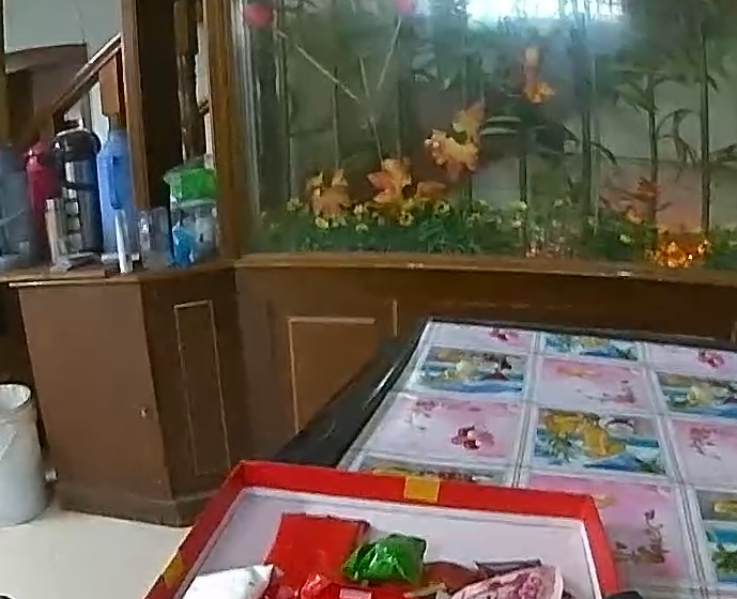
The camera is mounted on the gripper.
Q: Distance of the spot at (x=492, y=392) from the lens (m)?
A: 0.72 m
Q: Distance of the spot at (x=710, y=83) from the lens (m)?
A: 1.46 m
Q: Distance of the spot at (x=473, y=152) from the lens (m)?
A: 1.58 m
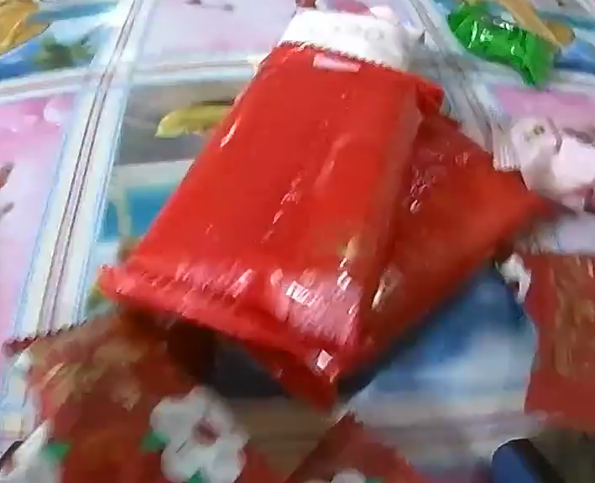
Q: Distance of the spot at (x=334, y=399) from the lens (m)?
A: 0.09 m
Q: Distance of the spot at (x=99, y=163) from the lens (m)?
A: 0.13 m
Q: Distance of the spot at (x=143, y=196) from the lens (m)?
A: 0.12 m
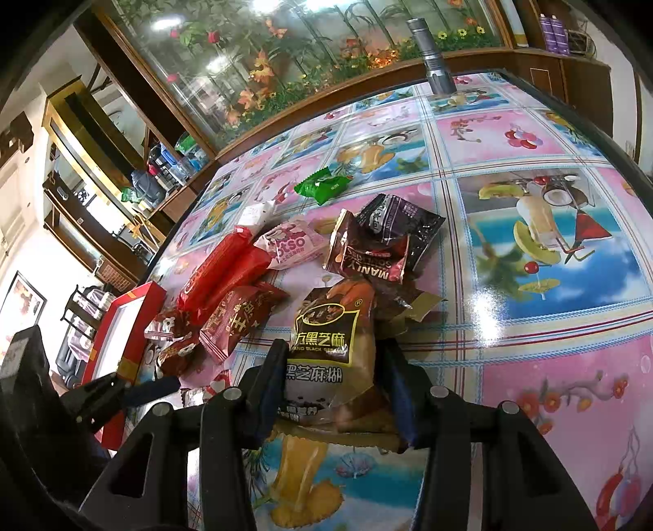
Q: Distance of the spot at (x=171, y=247) from the lens (m)?
A: 0.48 m
Q: Distance of the spot at (x=216, y=409) from the lens (m)?
A: 0.07 m
Q: Distance of the spot at (x=378, y=312) from the lens (m)?
A: 0.11 m
